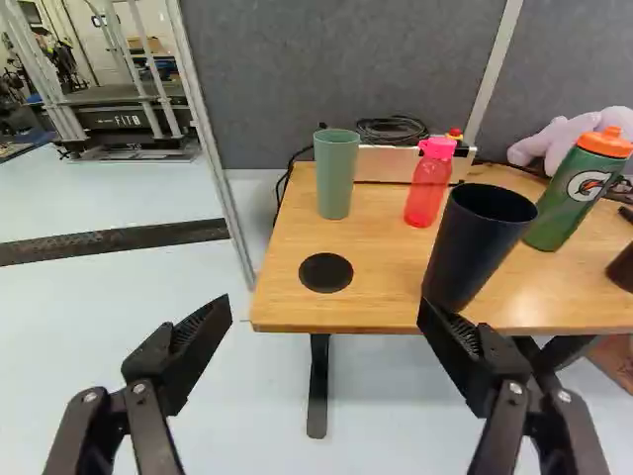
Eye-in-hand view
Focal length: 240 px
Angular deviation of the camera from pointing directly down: 51°
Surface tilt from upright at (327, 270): 89°
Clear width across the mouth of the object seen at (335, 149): 0.08 meters
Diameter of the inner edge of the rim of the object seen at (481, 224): 0.08 meters
